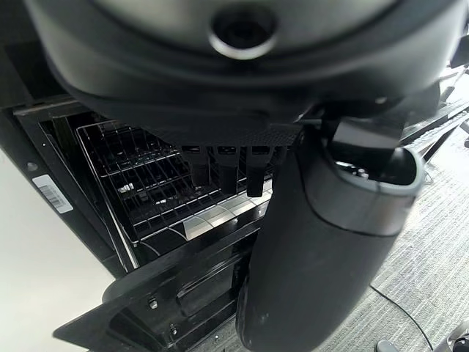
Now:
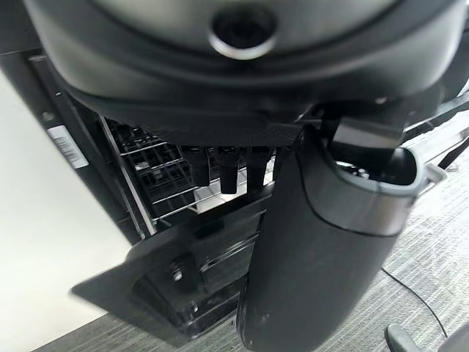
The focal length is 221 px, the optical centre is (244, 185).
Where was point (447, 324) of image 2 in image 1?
[432, 337]
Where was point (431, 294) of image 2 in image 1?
[416, 307]
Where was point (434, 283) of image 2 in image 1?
[417, 296]
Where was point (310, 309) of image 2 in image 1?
on the gripper
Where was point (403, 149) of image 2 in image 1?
on the gripper
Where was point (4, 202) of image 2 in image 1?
out of view
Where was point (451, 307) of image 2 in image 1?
[435, 319]
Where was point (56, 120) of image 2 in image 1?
[40, 170]
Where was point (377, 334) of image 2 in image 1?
out of view
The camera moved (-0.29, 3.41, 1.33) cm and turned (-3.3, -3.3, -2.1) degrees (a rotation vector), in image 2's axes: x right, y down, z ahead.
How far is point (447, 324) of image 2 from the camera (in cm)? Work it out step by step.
In image 1: (432, 337)
Lens distortion: small
Corrected for the turn = (432, 337) rotated by (3.3, 3.3, 2.1) degrees = (441, 333)
Disparity in y = 333 - 324 = 9 px, too small to triangulate
Depth by eye ~ 64.4 cm
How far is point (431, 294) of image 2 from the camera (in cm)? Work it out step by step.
In image 1: (416, 307)
Lens distortion: small
Corrected for the turn = (416, 307) rotated by (3.3, 3.3, 2.1) degrees = (427, 303)
Disparity in y = 303 - 294 = 9 px, too small to triangulate
Depth by eye ~ 69.5 cm
